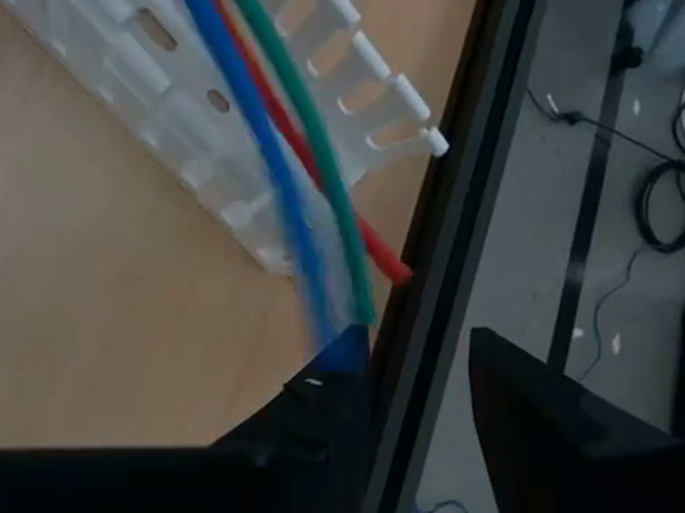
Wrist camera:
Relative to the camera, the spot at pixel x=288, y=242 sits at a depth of 5.9 inches.
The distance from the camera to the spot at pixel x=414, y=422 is 6.3 inches.
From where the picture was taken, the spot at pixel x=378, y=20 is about 6.8 inches away.
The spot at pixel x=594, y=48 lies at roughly 52.8 inches from the camera.
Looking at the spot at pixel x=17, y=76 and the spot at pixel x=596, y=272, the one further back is the spot at pixel x=596, y=272.
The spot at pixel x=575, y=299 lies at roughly 49.8 inches from the camera.
